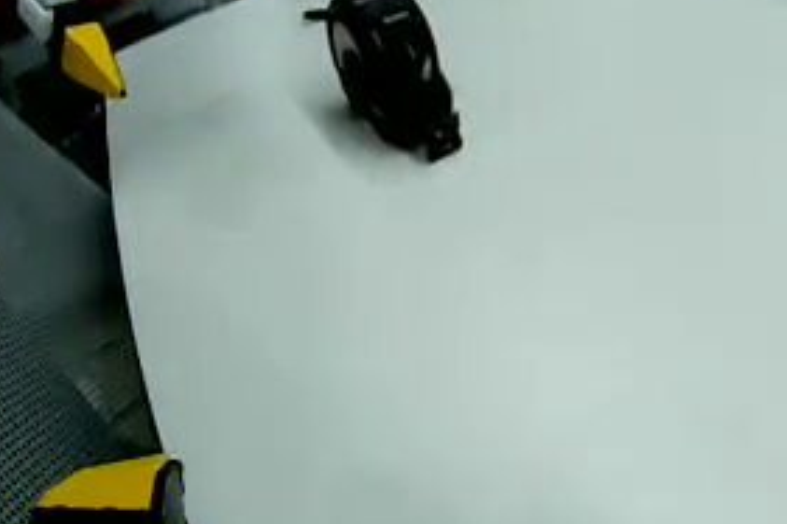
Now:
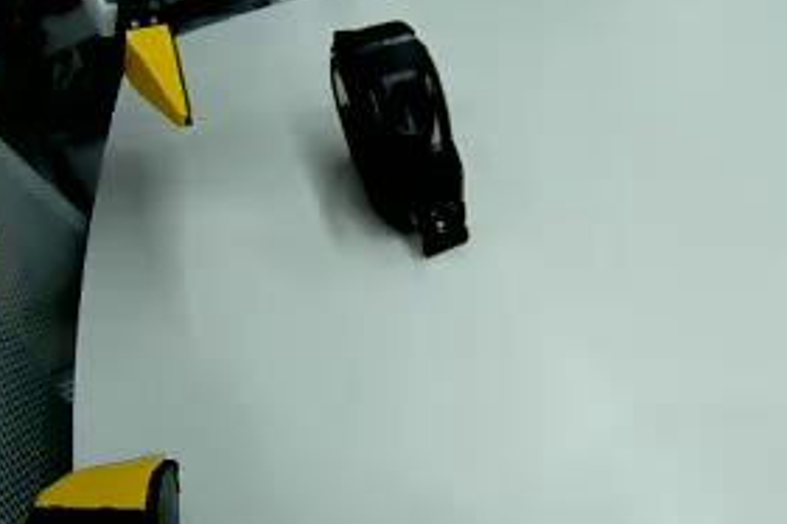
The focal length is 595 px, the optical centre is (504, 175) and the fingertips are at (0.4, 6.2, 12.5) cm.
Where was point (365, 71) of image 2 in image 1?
[365, 17]
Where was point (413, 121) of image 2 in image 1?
[412, 49]
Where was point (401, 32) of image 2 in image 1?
out of view
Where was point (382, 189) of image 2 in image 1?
[385, 115]
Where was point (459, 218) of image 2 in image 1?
[454, 127]
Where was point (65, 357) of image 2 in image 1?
[103, 314]
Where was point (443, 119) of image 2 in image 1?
[431, 51]
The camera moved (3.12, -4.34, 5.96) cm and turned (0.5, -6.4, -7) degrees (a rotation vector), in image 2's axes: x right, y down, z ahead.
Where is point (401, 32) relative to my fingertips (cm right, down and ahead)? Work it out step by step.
Match in image 1: out of view, so can't triangulate
Depth by eye ~ 27.8 cm
Right of the camera ~ -5.0 cm
Down from the camera ~ -6.9 cm
Offset = (right, down, depth) - fingertips = (-5.0, -6.9, 27.8) - (0.4, 6.2, 12.5) = (-5.4, -13.1, 15.3) cm
Between the fingers? no
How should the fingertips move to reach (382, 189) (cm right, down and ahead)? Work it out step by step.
Match in image 1: (385, 115)
Lens distortion: small
Corrected for the turn = (385, 115) rotated by (-0.5, 6.4, 7) degrees = (461, 111)
Parallax in x = 461 - 382 = 79 px
Pixels from centre = 461 - 504 = -43 px
Depth = (focal length * move right - pixels from centre * move ahead) / parallax = (595 * 3.12 - (-43) * 5.96) / 79 = (1856.4 - (-256.28)) / 79 = 2112.68 / 79 = 26.7 cm
Right of the camera = (x - centre x) * depth / focal length = (382 - 504) * 26.7 / 595 = -5.5 cm
Down from the camera = (y - centre y) * depth / focal length = (189 - 175) * 26.7 / 595 = 0.6 cm
Offset = (right, down, depth) - fingertips = (-5.5, 0.6, 26.7) - (0.4, 6.2, 12.5) = (-5.9, -5.6, 14.2) cm
Between the fingers? no
